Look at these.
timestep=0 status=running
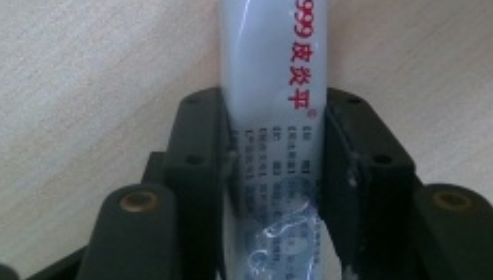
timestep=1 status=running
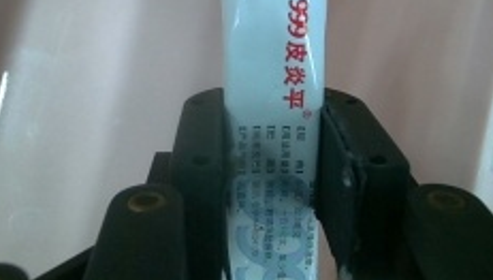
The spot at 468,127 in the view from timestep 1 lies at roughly 11cm from the camera.
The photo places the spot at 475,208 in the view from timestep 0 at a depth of 7cm.
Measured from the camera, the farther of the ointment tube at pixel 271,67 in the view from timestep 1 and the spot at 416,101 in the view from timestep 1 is the spot at 416,101 in the view from timestep 1.
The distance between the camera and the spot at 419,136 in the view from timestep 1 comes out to 13cm.
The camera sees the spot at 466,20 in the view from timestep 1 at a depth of 12cm.
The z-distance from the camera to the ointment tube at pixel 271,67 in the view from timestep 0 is 9cm.
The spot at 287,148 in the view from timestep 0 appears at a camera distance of 9cm.
